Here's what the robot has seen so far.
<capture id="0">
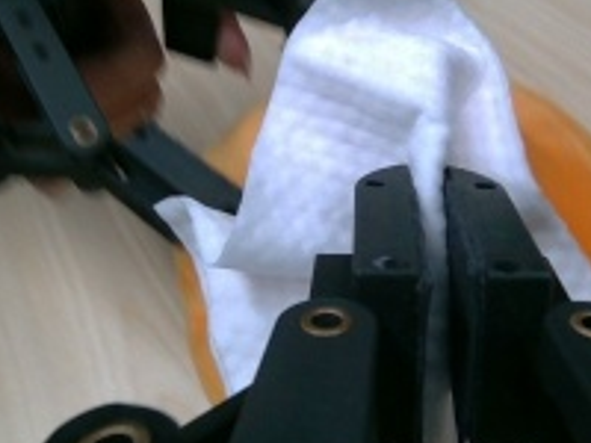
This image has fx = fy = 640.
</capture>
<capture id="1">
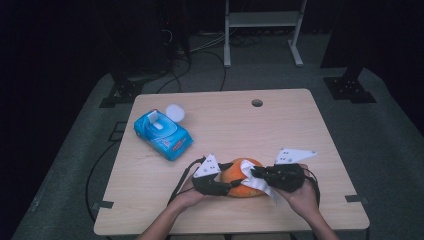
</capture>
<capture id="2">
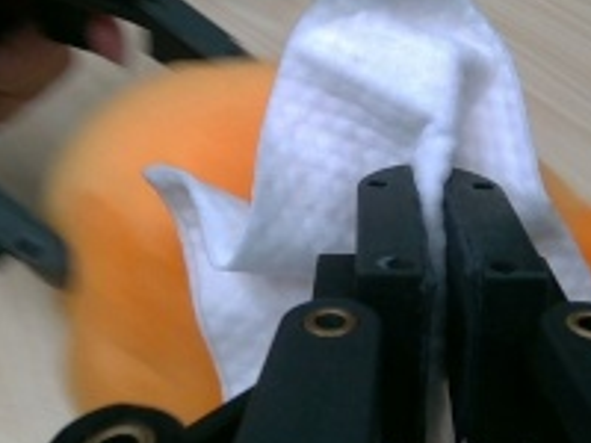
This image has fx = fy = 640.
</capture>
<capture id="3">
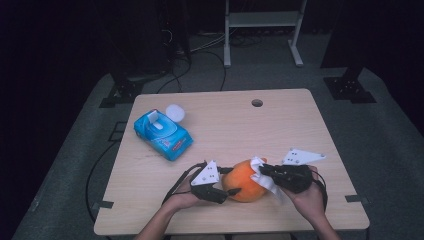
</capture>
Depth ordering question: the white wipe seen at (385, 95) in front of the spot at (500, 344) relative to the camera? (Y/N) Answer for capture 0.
N.
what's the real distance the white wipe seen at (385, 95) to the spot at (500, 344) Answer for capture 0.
Roughly 2.5 inches.
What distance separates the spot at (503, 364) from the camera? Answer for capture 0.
Roughly 2.9 inches.
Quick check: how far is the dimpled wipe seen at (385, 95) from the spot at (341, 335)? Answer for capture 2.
Roughly 2.6 inches.
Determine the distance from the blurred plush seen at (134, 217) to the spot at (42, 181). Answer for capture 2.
Roughly 7.1 inches.
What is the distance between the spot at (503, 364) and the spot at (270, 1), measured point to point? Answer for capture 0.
Roughly 5.2 inches.
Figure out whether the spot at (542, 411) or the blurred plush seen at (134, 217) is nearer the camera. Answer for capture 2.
The spot at (542, 411).
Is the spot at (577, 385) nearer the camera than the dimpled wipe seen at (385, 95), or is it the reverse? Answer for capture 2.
The spot at (577, 385).
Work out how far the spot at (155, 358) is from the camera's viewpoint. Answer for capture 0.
Roughly 9.1 inches.
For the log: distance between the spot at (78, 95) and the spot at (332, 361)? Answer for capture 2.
Roughly 11.7 inches.
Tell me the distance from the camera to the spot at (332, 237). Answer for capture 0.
Roughly 4.6 inches.
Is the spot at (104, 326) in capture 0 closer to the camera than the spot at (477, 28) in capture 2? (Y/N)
N.
